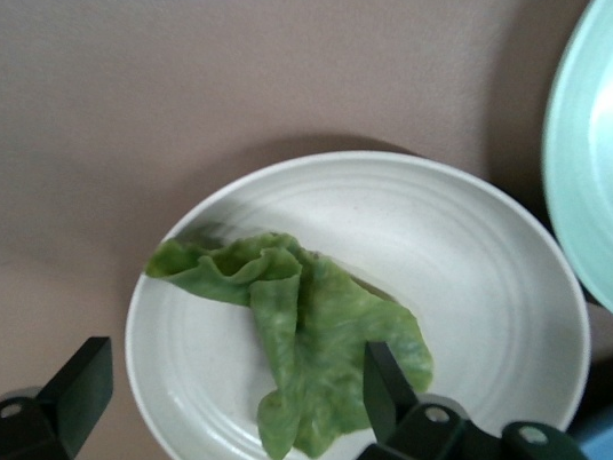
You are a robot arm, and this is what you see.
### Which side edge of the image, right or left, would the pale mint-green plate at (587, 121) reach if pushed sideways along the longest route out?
left

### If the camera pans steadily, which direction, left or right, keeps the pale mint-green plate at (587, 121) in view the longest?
right

